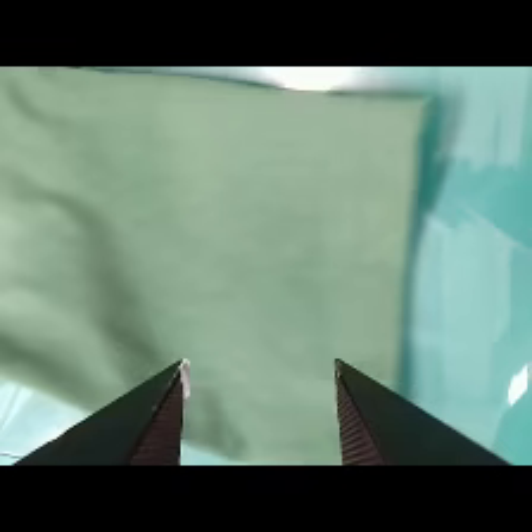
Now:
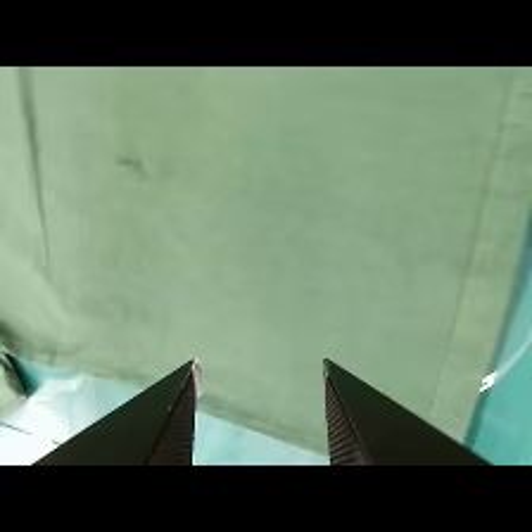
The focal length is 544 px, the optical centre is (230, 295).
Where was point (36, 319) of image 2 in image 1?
[50, 334]
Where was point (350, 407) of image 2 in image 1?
on the gripper
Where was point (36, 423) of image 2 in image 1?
hidden
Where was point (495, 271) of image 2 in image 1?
out of view
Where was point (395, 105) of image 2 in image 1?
out of view
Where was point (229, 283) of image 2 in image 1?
[265, 263]
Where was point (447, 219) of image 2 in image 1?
out of view
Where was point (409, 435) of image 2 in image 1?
on the gripper
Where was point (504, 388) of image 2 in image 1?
out of view
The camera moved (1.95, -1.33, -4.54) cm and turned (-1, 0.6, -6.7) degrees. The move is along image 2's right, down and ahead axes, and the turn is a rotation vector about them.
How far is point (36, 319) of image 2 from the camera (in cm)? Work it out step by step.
Match in image 1: (50, 334)
Lens distortion: small
Without the rotation = (50, 334) rotated by (1, -0.6, 6.7) degrees = (41, 303)
Parallax in y = 303 - 319 = -16 px
Pixels from centre = 303 - 295 = 8 px
Depth = (focal length × move down - pixels from centre × move ahead) / parallax = (544 × (-1.33) - 8 × (-4.54)) / (-16) = (-723.52 - (-36.32)) / (-16) = -687.2 / (-16) = 43.0 cm
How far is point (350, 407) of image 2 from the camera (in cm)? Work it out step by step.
Match in image 1: it moves with the camera, so can't triangulate
Depth by eye ≈ 14.1 cm
